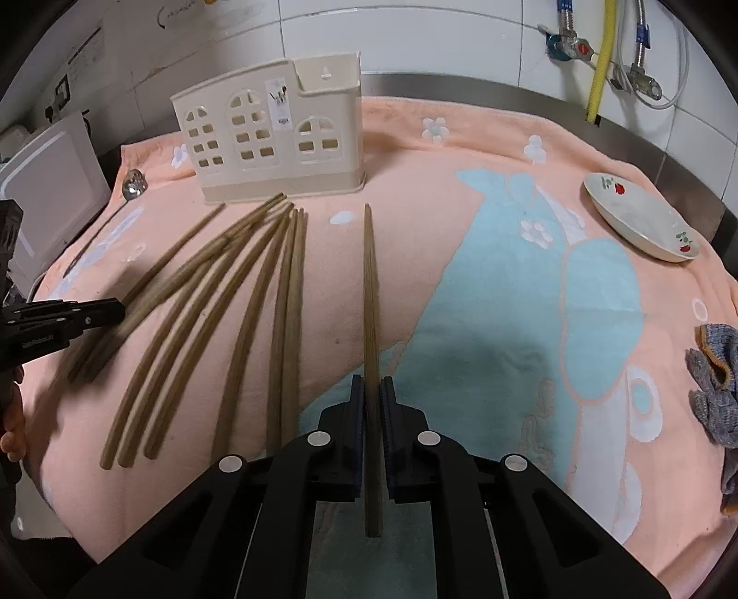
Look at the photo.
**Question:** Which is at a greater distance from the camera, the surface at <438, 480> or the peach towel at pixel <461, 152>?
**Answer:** Looks like the peach towel at pixel <461, 152>.

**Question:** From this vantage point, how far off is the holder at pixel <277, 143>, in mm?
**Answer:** About 218 mm.

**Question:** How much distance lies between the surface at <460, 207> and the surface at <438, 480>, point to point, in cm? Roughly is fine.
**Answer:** I'd say 24 cm.

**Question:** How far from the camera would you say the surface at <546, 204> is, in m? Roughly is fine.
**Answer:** 0.25 m from the camera.

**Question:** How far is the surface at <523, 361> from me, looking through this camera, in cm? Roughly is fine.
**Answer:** Close to 14 cm.

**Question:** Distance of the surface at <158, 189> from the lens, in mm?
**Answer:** About 361 mm.

